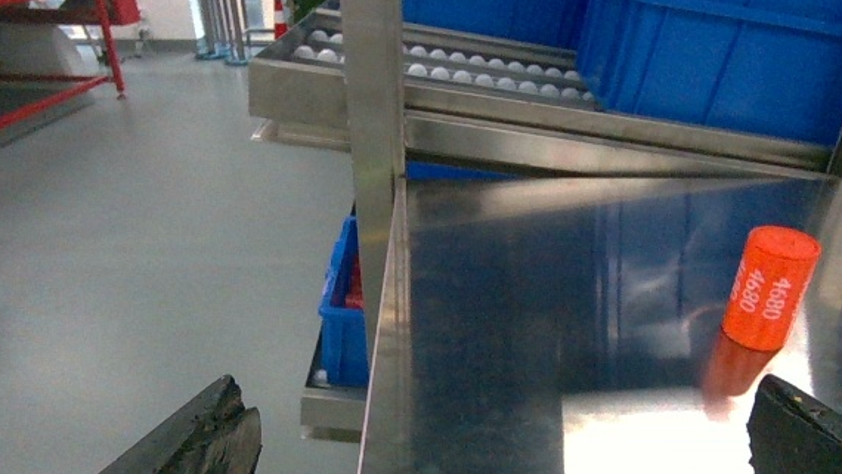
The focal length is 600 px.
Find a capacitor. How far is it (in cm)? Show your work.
Position in the image: (770, 288)
Edges: (749, 348), (789, 228)
Size in the image = sqrt((789 - 749)^2 + (348 - 228)^2) = 126 px
Real size: about 9.4 cm
Depth = focal length * real size / size in the image = 600 * 9.4 / 126 = 44.8 cm
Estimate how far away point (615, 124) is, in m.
0.77
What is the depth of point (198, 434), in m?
0.08
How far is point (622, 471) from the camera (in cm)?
34.9
